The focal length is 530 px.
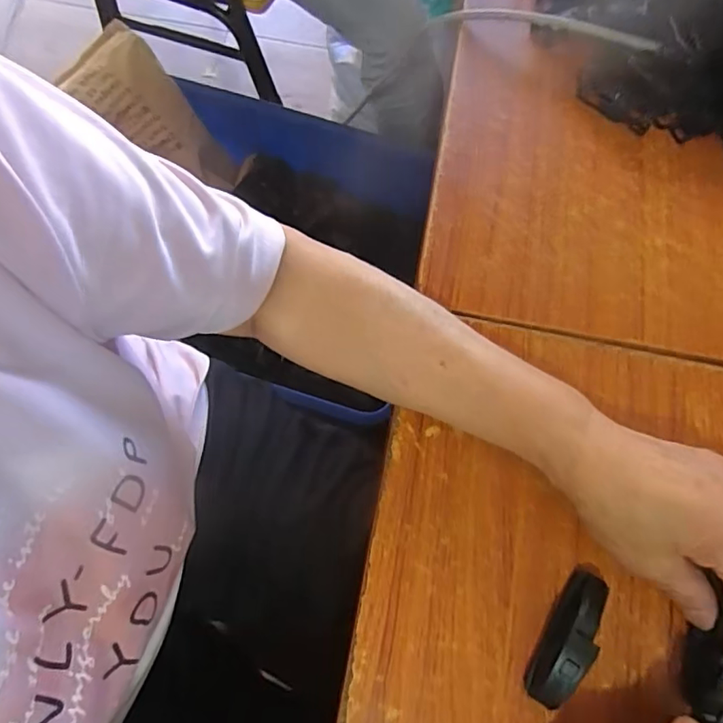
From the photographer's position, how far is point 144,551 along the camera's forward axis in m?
0.29

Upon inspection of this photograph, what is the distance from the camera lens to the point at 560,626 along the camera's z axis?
0.997 feet

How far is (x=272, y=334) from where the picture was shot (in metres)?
0.33

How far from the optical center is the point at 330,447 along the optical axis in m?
0.45

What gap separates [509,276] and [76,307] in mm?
283

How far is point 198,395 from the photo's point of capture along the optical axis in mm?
425

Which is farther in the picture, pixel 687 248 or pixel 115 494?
pixel 687 248

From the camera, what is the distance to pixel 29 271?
0.20m

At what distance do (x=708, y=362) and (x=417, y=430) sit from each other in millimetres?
206

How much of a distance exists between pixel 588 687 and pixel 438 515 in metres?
0.12

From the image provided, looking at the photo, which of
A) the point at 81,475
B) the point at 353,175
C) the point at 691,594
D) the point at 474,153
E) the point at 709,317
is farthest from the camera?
the point at 353,175

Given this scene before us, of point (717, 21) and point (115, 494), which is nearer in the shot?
point (115, 494)

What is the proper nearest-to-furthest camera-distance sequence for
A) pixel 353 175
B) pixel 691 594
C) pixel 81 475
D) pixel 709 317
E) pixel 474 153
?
pixel 81 475, pixel 691 594, pixel 709 317, pixel 474 153, pixel 353 175

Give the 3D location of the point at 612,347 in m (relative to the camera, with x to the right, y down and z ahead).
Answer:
(0.172, -0.010, 0.366)

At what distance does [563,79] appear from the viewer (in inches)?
16.83

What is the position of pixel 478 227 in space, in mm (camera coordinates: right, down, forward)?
(87, -100, 397)

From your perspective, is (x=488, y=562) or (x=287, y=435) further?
(x=287, y=435)

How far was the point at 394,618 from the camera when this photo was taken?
313 mm

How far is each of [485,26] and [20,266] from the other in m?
0.42

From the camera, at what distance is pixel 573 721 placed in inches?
11.91

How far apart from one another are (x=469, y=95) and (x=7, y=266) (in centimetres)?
36.9

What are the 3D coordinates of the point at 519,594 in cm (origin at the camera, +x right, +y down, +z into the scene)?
(9.3, 13.7, 31.7)

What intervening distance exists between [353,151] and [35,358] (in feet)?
2.20
